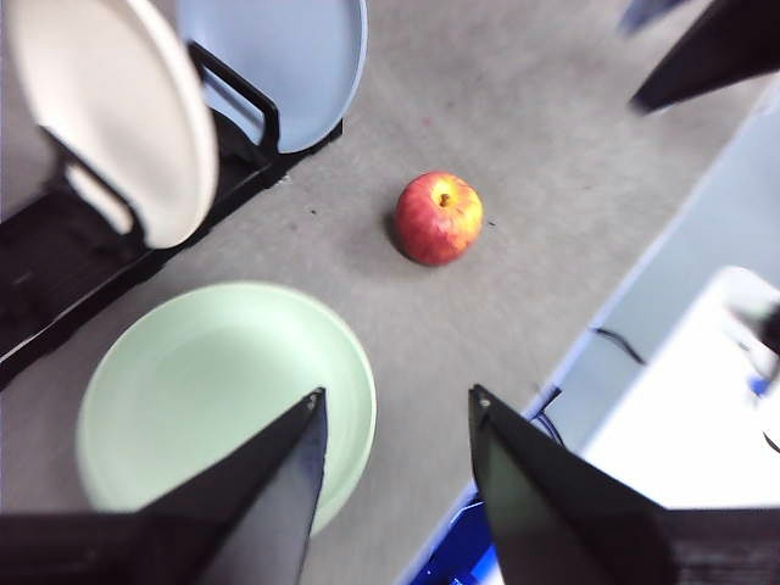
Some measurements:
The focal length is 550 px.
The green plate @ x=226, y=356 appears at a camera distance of 42.5 cm.
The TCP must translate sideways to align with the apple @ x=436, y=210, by 3.0 cm to the right.
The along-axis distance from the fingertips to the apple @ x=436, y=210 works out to 32.1 cm.
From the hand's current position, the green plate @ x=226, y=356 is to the left.
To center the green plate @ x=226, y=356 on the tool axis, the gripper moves 13.2 cm to the left and 12.3 cm down.
